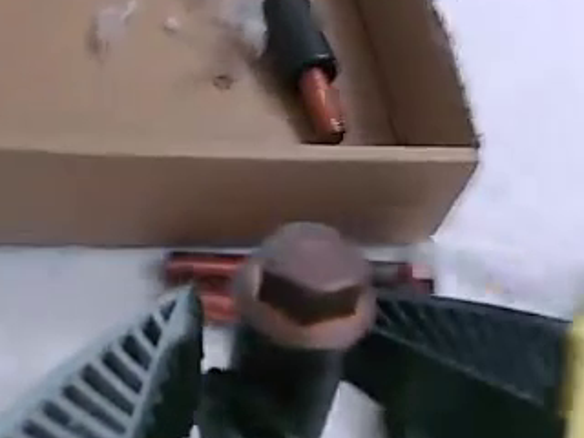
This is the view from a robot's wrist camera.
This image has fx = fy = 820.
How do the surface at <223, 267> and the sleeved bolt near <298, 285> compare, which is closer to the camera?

the sleeved bolt near <298, 285>

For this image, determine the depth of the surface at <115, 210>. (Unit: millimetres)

216mm

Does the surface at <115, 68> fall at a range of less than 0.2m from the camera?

no

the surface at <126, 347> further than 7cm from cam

yes

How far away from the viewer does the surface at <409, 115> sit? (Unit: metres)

0.261m

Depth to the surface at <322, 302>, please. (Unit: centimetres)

11.0cm

